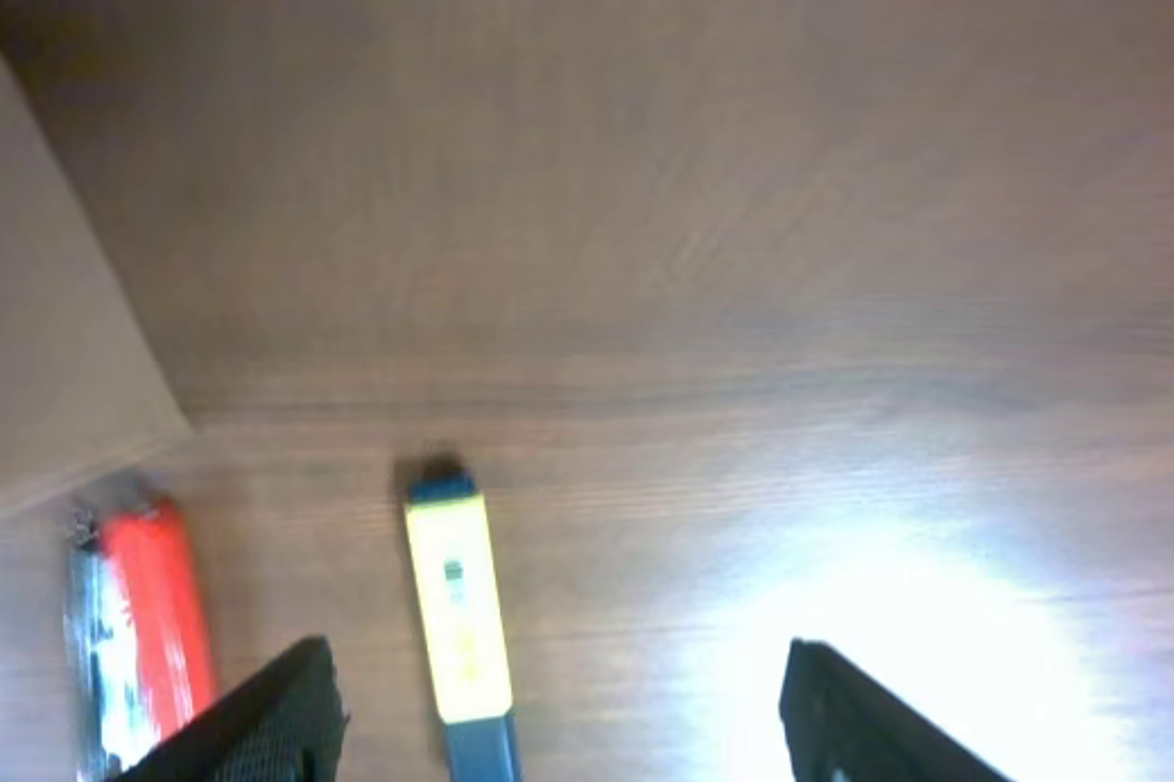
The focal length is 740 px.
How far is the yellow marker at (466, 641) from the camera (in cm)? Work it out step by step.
Actual span: about 2.6 cm
Endpoints: (428, 647), (504, 636)
Span in the image = sqrt((504 - 428)^2 + (647 - 636)^2) = 77 px
Distance from the camera = focal length * actual span / span in the image = 740 * 2.6 / 77 = 25.0 cm
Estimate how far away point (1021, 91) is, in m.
0.250
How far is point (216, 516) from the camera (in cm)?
25.1
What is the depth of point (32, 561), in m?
0.249
